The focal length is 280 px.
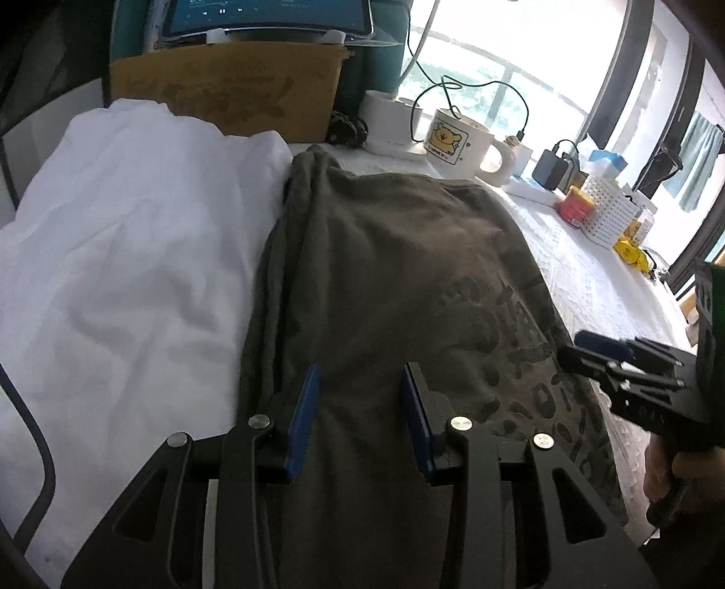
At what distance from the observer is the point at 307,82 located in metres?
0.24

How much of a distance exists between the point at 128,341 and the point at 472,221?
0.25 m

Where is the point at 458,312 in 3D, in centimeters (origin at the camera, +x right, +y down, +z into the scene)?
(5.5, 0.8, 14.6)

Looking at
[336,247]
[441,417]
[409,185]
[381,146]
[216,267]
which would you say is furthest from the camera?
[381,146]

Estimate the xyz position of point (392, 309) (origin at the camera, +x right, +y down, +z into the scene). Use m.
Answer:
(0.016, 0.005, 0.138)

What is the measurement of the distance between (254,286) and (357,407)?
79 millimetres

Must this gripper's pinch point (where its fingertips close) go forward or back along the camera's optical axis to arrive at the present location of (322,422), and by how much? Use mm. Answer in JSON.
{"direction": "back", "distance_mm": 27}

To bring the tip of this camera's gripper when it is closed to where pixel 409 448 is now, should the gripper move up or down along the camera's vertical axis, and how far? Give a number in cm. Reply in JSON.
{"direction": "down", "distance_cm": 2.7}

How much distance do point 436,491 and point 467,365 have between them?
6.4cm

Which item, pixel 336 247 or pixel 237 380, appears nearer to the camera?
pixel 237 380

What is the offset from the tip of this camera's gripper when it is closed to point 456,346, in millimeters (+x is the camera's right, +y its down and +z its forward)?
(50, -10, 4)

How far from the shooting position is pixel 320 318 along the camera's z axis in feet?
0.42

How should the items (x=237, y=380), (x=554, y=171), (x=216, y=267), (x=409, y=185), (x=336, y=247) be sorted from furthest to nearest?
(x=554, y=171) > (x=409, y=185) > (x=336, y=247) > (x=216, y=267) > (x=237, y=380)

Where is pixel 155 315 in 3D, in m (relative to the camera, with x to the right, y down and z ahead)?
(-0.097, 0.008, 0.106)

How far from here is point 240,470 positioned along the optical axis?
0.06m

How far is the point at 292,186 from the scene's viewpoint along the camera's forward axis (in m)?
0.17

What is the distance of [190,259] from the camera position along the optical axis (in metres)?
0.13

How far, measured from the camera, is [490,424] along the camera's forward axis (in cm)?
11.2

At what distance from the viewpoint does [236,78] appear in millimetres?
199

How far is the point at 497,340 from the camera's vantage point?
145mm

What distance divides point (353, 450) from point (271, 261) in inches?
3.95

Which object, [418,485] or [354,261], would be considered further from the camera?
[354,261]

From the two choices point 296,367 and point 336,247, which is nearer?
point 296,367

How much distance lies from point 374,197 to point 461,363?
0.14 m

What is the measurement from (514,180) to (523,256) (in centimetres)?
23.4

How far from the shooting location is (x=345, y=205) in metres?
0.19

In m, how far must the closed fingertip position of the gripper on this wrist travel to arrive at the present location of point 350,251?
0.07
